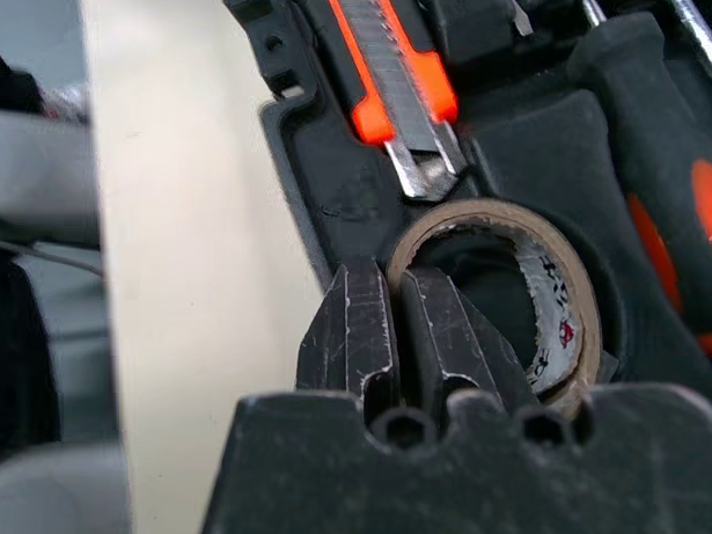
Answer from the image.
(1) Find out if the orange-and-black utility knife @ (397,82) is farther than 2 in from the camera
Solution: Yes.
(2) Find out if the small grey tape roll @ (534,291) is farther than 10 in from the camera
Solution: No.
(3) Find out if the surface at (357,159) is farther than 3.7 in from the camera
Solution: Yes.
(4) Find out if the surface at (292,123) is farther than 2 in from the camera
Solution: Yes.
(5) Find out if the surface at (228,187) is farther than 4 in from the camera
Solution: Yes.
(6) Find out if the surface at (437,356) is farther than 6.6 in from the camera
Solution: No.
